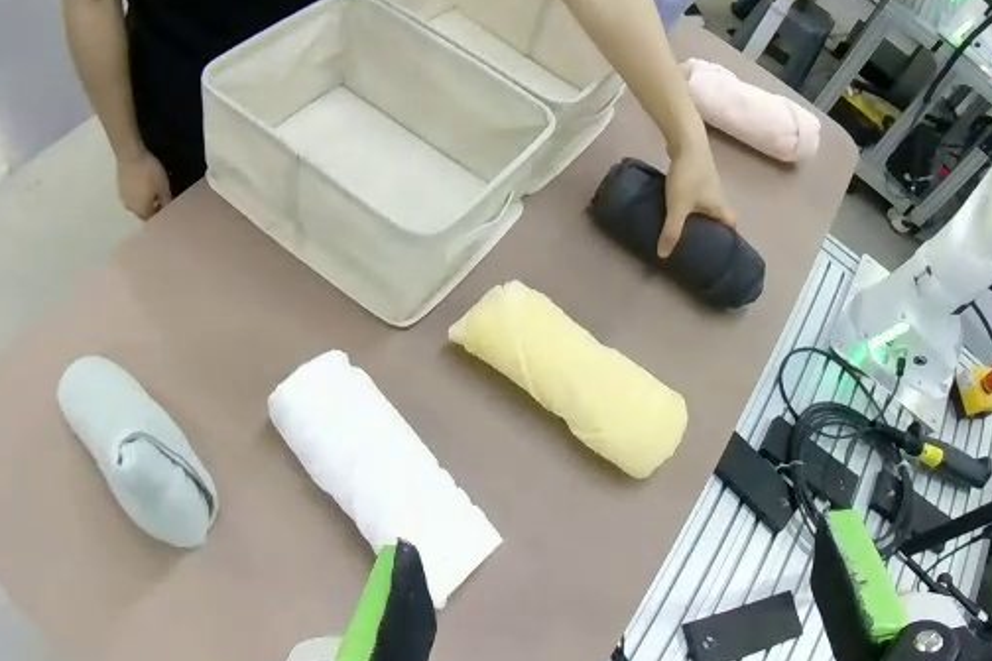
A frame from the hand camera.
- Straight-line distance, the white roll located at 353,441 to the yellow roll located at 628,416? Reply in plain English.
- The yellow roll located at 628,416 lies at a distance from the white roll located at 353,441 of about 23.5 cm.
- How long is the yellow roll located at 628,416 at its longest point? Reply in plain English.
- The estimated length of the yellow roll located at 628,416 is 21.3 cm.
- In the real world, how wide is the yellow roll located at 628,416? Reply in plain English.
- A gripper closing on the yellow roll located at 628,416 needs an opening of about 7.3 cm.
